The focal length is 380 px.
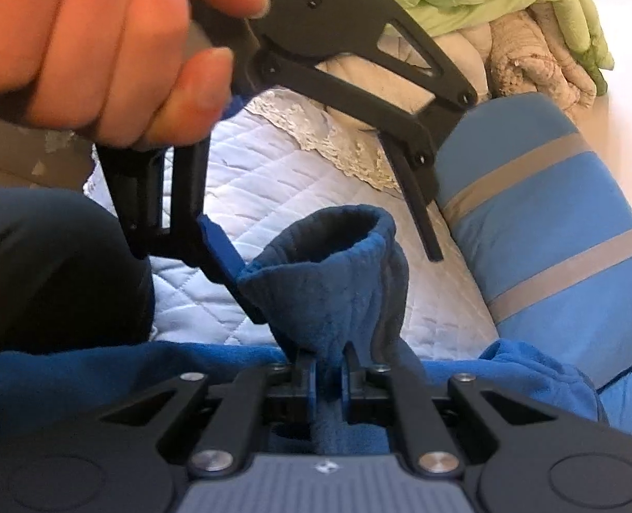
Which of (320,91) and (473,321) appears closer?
(320,91)

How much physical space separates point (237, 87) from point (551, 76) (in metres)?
0.880

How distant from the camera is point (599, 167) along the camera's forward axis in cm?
56.9

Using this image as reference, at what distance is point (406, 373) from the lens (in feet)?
0.295

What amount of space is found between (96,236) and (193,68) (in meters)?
0.124

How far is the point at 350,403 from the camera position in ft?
0.286

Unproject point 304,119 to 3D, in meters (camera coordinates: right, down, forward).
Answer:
(-0.018, -0.215, 0.577)

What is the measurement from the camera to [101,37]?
7.1cm

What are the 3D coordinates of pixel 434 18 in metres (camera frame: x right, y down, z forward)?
(0.189, -0.381, 0.505)

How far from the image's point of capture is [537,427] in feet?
0.193

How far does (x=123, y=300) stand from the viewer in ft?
0.638

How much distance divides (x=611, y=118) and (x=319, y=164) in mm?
969

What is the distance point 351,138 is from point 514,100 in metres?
0.371

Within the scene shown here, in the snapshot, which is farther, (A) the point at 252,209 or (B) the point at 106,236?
(A) the point at 252,209

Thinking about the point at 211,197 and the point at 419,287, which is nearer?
the point at 211,197

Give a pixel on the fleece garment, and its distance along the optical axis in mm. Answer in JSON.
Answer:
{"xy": [327, 280], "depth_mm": 110}

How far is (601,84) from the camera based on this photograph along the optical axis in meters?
0.810

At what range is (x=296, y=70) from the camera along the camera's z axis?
13.3 centimetres
